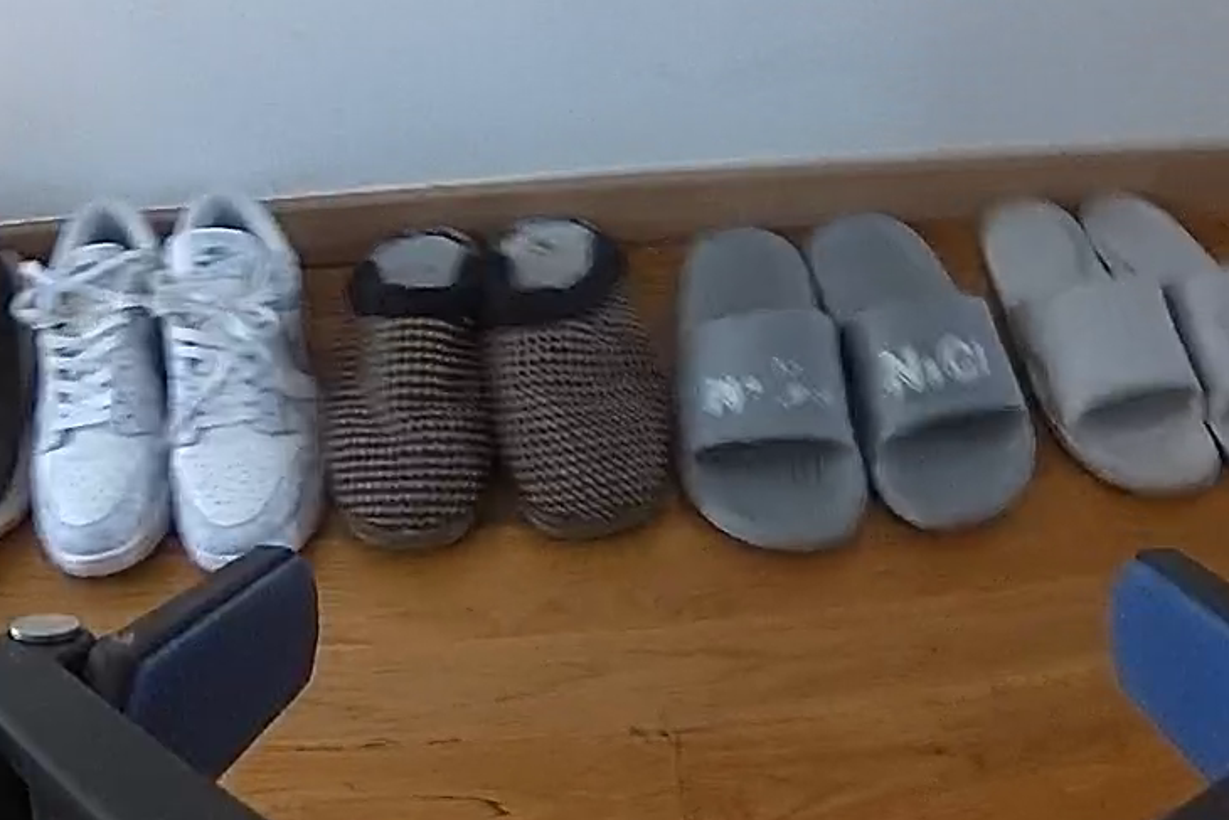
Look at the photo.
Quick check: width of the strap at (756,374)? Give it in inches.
3.7

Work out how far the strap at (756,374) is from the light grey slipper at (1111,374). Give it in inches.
8.5

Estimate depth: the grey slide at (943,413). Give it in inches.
27.9

